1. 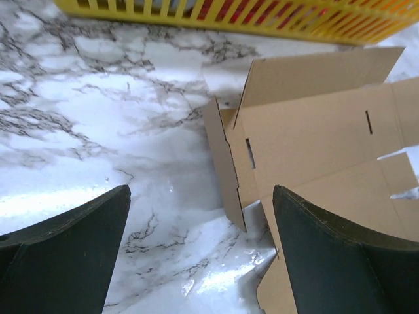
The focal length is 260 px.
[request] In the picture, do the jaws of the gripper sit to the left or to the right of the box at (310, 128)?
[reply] Left.
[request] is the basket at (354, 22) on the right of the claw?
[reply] Yes.
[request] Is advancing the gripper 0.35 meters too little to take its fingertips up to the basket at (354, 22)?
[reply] No.
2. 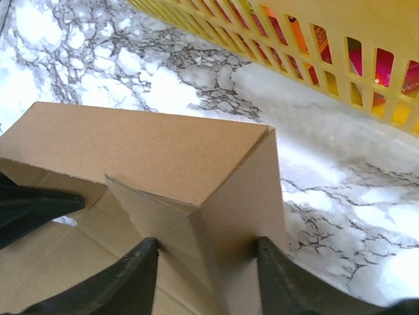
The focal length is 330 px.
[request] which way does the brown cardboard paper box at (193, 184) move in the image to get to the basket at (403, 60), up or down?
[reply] Up.
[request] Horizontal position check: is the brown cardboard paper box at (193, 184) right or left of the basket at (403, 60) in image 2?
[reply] Left.
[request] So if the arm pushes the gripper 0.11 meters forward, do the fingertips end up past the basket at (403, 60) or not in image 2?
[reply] Yes.
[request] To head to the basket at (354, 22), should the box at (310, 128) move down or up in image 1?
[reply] Up.
